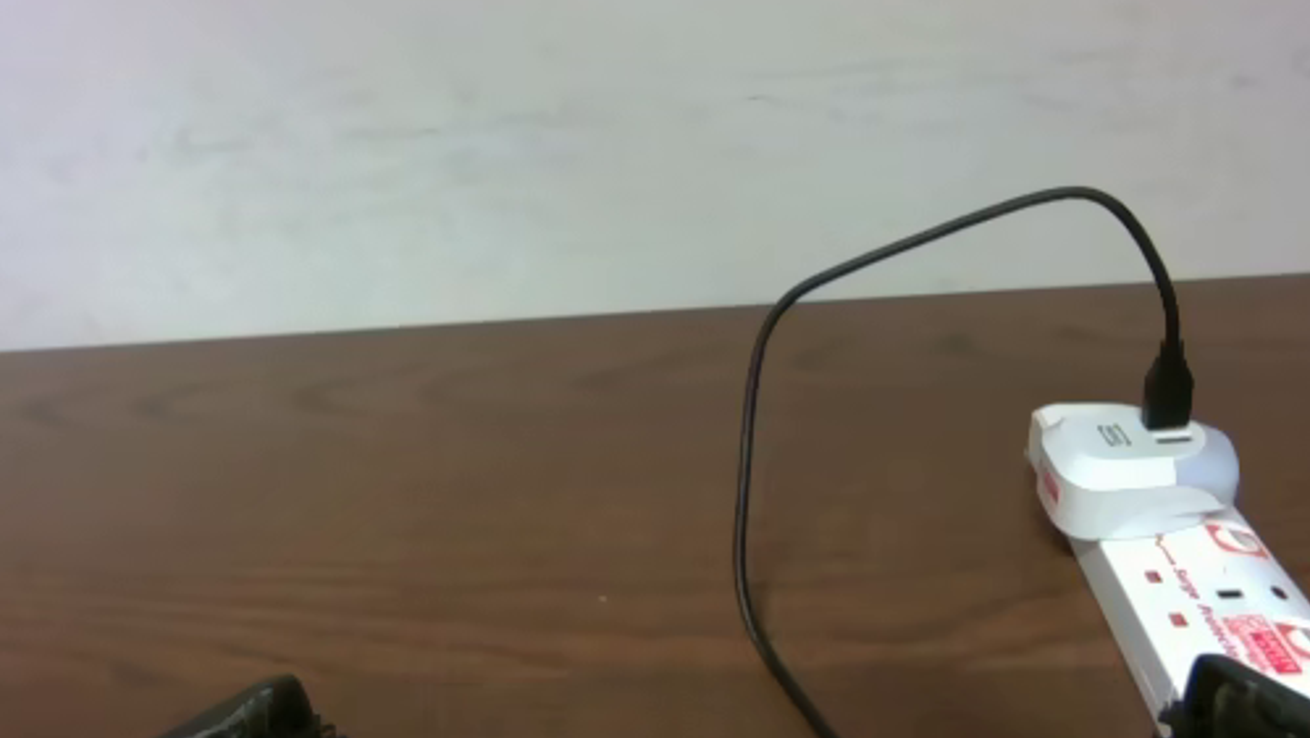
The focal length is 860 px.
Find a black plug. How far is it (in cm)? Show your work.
Location: (1169, 384)
Edge pixels: (1168, 342), (1168, 429)
Apparent size = 429 - 342 = 87 px
Physical size: about 3.3 cm
Distance = focal length * physical size / apparent size = 860 * 3.3 / 87 = 32.6 cm
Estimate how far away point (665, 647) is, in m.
0.332
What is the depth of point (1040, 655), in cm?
31.1
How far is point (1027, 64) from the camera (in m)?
0.521
